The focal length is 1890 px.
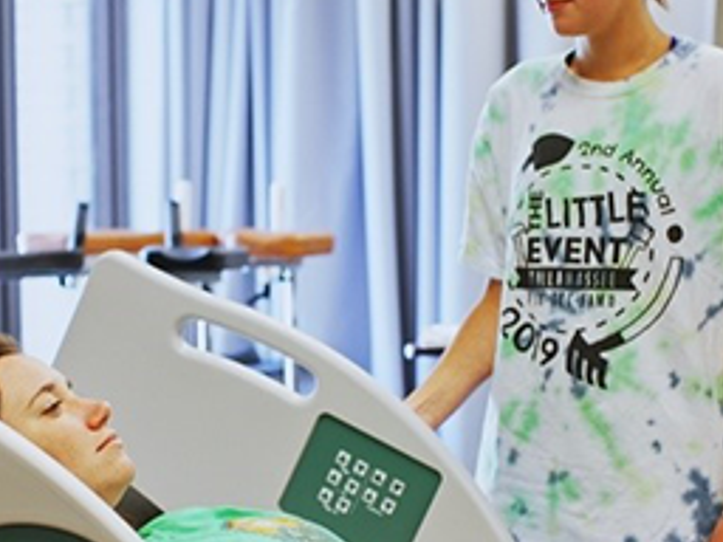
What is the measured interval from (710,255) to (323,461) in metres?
0.49

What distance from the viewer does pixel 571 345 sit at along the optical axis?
83.3 inches

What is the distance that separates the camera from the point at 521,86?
223cm

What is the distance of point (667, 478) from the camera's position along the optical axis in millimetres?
2097

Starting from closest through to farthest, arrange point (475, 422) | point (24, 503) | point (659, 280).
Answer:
point (24, 503)
point (659, 280)
point (475, 422)

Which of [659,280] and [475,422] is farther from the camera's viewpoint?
[475,422]

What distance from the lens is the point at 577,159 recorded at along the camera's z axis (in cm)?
211

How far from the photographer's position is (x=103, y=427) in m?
1.76

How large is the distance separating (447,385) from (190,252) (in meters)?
1.43

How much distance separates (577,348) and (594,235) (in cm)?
13

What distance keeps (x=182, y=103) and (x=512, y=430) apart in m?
2.97

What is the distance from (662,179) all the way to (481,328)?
34cm

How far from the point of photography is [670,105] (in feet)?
6.86

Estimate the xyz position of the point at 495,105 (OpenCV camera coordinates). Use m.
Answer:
(0.16, -0.19, 2.25)

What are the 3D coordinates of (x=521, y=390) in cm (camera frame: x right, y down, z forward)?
(18, 14, 216)

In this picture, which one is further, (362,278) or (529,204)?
(362,278)

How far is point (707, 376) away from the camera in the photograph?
210 cm

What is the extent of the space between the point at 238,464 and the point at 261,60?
111 inches

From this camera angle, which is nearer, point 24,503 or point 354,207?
point 24,503

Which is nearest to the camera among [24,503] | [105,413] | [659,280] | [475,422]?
[24,503]

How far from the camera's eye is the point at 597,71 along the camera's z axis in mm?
2152

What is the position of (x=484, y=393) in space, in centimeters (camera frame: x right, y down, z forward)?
(30, 30, 461)

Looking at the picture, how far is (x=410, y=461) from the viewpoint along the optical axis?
2.11m
